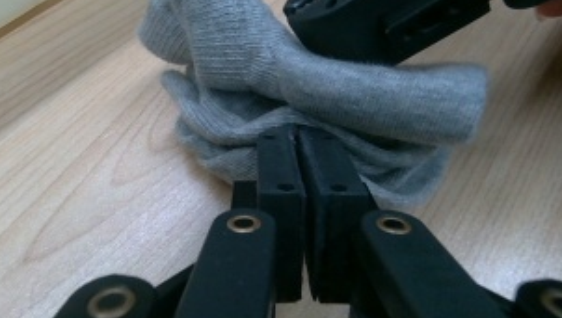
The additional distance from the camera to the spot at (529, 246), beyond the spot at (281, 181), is 43 millimeters.
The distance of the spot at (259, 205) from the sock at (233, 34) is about 38 millimeters.
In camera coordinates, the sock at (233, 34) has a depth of 85 millimeters.
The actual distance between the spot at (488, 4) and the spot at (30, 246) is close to 128 millimeters.
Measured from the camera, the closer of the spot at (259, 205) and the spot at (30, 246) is the spot at (259, 205).
